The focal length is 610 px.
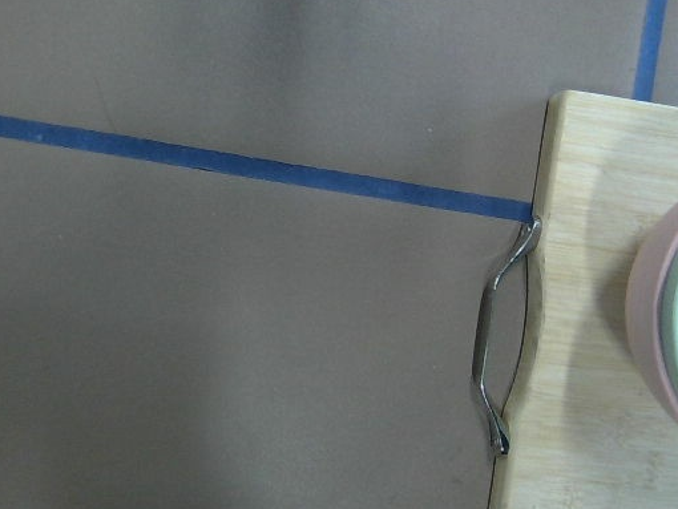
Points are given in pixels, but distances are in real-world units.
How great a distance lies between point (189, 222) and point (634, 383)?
22.9 centimetres

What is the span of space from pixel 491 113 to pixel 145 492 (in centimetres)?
25.1

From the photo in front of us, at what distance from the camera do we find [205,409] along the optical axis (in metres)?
0.30

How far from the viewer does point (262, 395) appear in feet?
0.99

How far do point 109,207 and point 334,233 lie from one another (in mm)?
108

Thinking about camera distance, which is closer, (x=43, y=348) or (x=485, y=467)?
(x=43, y=348)

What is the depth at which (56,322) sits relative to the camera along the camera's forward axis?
11.30 inches

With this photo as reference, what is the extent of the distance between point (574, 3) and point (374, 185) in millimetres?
137

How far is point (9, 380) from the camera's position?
0.937 feet

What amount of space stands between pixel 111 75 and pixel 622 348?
278mm

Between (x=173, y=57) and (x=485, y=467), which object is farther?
(x=485, y=467)

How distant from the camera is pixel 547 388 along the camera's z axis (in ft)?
0.99

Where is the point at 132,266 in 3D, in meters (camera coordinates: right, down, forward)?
(-0.099, 0.006, 0.290)

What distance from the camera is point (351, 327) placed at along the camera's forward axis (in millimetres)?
305

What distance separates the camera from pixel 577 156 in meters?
0.30

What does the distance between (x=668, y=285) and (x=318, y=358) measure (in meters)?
0.15

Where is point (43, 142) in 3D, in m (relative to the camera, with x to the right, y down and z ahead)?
(-0.139, -0.053, 0.282)

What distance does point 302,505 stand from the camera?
12.06 inches

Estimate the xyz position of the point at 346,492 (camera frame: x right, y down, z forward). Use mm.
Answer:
(3, 118, 309)

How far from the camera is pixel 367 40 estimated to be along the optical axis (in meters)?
0.30
